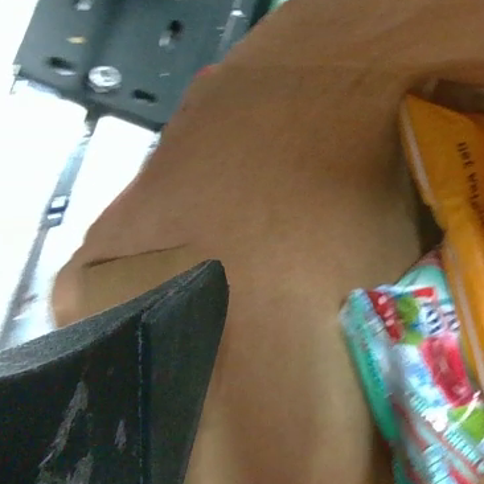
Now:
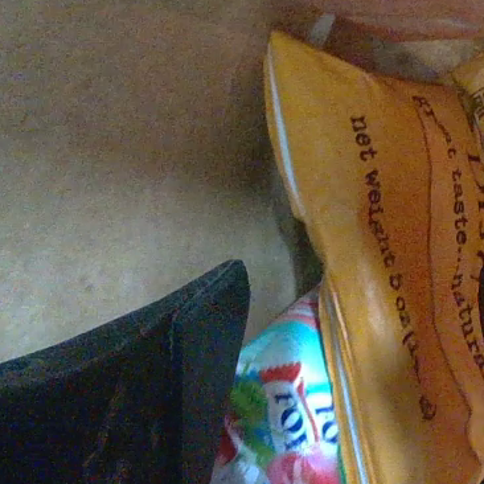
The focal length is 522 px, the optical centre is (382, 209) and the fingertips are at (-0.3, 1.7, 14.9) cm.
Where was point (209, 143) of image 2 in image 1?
[367, 162]
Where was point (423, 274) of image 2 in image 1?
out of view
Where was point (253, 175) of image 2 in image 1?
[390, 178]
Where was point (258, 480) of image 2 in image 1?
[414, 352]
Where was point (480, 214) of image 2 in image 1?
out of view
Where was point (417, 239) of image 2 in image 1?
out of view
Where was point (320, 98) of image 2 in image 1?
[438, 134]
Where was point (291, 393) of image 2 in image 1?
[430, 303]
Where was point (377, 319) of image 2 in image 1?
[479, 258]
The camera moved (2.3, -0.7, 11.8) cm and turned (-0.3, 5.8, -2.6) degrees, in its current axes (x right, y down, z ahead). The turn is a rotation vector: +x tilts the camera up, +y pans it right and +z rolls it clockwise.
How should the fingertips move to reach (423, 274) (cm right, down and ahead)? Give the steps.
Match in image 1: out of view, so can't triangulate
Depth ≈ 16.9 cm
Right of the camera = (x − centre x) × depth / focal length = (423 − 382) × 16.9 / 522 = 1.3 cm
Down from the camera = (y − centre y) × depth / focal length = (274 − 209) × 16.9 / 522 = 2.1 cm
From the fingertips = (right, down, depth) − fingertips = (1.3, 2.1, 16.9) − (-0.3, 1.7, 14.9) = (1.6, 0.4, 2.0) cm
Between the fingers? maybe
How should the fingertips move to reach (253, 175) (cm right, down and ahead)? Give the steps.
Match in image 1: (390, 178)
Lens distortion: small
With the camera's turn undone = (390, 178) rotated by (0.3, -5.8, 2.6) degrees = (339, 174)
Disparity in x = 339 − 253 = 86 px
Pixels from centre = 339 − 382 = -43 px
Depth = (focal length × move right − pixels from centre × move ahead) / disparity = (522 × 2.3 − (-43) × 11.8) / 86 = (1200.6 − (-507.4)) / 86 = 1708 / 86 = 19.9 cm
Right of the camera = (x − centre x) × depth / focal length = (253 − 382) × 19.9 / 522 = -4.9 cm
Down from the camera = (y − centre y) × depth / focal length = (175 − 209) × 19.9 / 522 = -1.3 cm
From the fingertips = (right, down, depth) − fingertips = (-4.9, -1.3, 19.9) − (-0.3, 1.7, 14.9) = (-4.6, -3.0, 5.0) cm
Between the fingers? no
